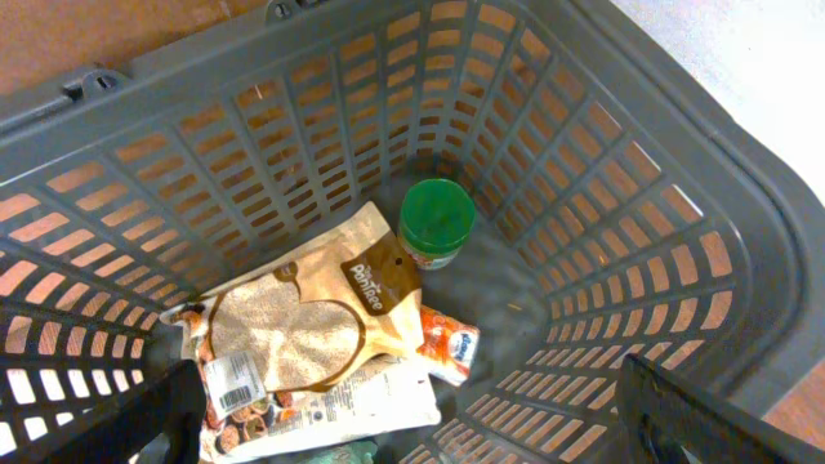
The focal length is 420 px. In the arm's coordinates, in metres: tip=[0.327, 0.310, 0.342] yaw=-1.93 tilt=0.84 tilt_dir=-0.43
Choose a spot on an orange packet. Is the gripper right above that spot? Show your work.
Orange packet: pixel (447, 348)
Where the gripper would land: (384, 396)
Error right in the picture: about 0.057 m
Error up in the picture: about 0.042 m
Picture right, in the arm's axes = (cos(yaw), sin(yaw)) = (cos(-1.93), sin(-1.93)) = (-0.352, -0.936)
Picture up, in the arm's axes = (-sin(yaw), cos(yaw)) = (0.936, -0.352)
Move = error right * picture right + error up * picture up = 0.057 * (-0.352, -0.936) + 0.042 * (0.936, -0.352) = (0.019, -0.068) m
New position = tip + move = (0.327, 0.310) + (0.019, -0.068) = (0.346, 0.242) m
Length of the move = sqrt(0.019^2 + (-0.068)^2) = 0.071 m
Lined up (within 0.02 m)? 0.071 >= 0.02, so no
